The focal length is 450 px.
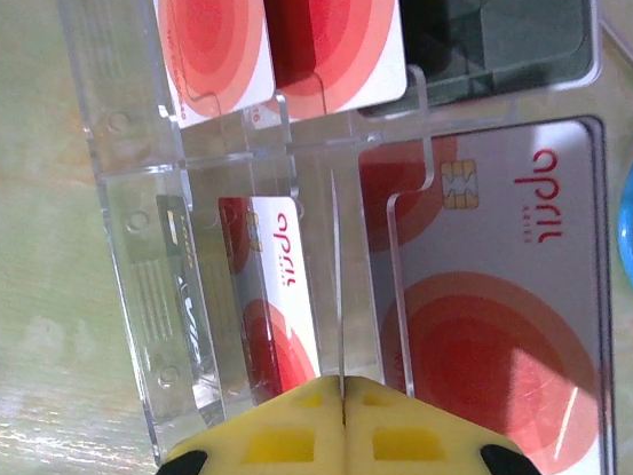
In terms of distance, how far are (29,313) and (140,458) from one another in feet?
0.235

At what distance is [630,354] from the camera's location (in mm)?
255

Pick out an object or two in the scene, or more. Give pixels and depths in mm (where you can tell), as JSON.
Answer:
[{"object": "clear stand", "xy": [137, 236]}, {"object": "dark card", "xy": [504, 18], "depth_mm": 90}]

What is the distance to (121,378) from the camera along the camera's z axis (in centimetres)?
17.6

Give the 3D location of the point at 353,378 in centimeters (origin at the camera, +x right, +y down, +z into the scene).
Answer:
(0.7, 2.8, 8.8)

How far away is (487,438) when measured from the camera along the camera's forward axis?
0.215ft

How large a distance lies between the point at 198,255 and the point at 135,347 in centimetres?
4.3

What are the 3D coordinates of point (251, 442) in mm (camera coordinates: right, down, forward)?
(-10, 32, 71)

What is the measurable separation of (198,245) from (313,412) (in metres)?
0.110

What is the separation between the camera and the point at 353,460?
0.204ft

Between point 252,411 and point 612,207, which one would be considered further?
point 612,207

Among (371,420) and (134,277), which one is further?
(134,277)

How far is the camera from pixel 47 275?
0.538ft

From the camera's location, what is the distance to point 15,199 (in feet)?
0.518

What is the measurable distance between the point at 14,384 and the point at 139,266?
0.060 metres

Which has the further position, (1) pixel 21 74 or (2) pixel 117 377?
(2) pixel 117 377

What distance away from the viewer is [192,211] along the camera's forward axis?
17.1 cm

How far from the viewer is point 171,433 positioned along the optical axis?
182 mm
